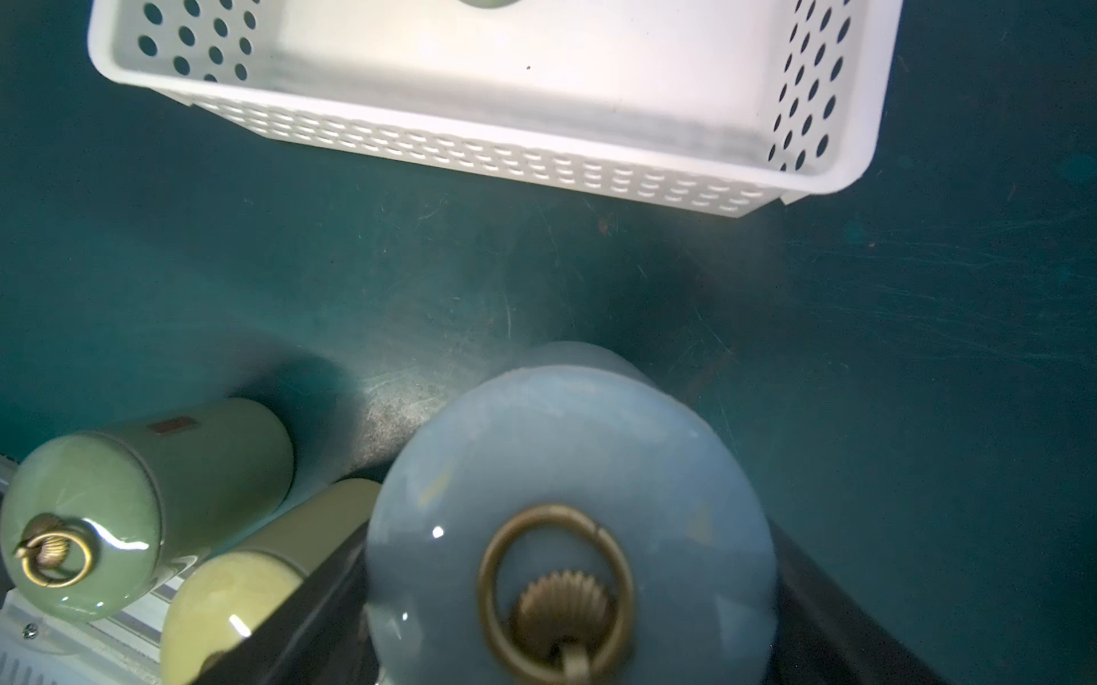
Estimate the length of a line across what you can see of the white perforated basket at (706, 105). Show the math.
Physical span ≈ 31.5 cm
Edges: (204, 108), (881, 108)
Span in pixels = 881 - 204 = 677 px
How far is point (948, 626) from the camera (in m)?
0.224
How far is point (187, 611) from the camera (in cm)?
16.2
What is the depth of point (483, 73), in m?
0.243
